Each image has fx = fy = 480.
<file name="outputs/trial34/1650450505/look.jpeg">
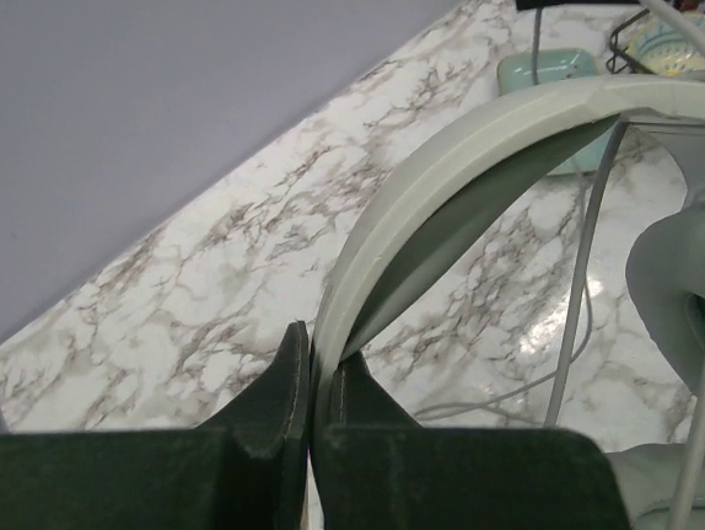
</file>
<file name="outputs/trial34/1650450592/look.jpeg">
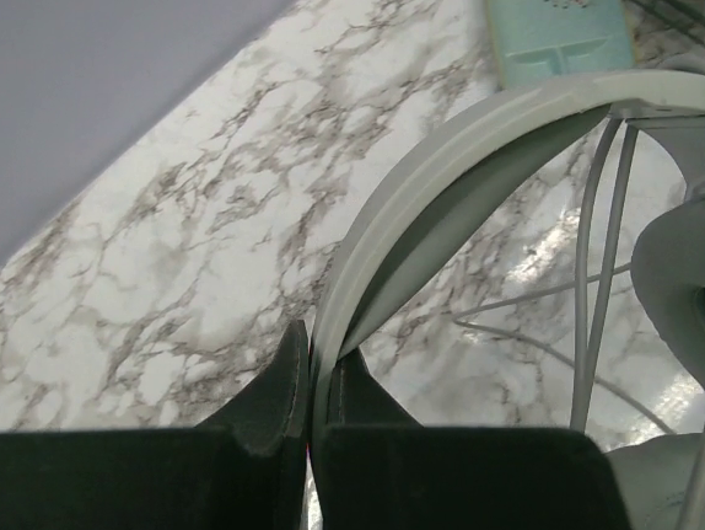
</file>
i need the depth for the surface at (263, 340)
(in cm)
47.6 cm.

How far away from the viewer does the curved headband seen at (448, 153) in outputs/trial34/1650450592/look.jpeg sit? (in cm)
10.7 cm.

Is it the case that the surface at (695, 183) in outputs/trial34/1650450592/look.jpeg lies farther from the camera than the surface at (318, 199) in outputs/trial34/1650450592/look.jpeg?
No.

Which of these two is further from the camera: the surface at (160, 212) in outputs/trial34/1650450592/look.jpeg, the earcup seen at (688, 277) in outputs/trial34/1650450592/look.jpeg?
The surface at (160, 212) in outputs/trial34/1650450592/look.jpeg.

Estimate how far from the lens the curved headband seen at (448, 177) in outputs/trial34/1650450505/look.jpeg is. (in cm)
10.6 cm.

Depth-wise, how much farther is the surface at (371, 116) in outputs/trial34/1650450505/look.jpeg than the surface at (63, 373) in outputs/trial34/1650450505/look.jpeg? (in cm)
10.5 cm.

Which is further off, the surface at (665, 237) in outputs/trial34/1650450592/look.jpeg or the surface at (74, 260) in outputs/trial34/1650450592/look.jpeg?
The surface at (74, 260) in outputs/trial34/1650450592/look.jpeg.

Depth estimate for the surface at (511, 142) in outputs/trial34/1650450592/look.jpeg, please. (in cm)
10.9 cm.

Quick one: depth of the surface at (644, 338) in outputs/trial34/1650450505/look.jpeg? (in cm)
52.6 cm.

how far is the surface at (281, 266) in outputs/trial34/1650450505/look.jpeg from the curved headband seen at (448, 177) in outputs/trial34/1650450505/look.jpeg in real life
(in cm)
55.7 cm.

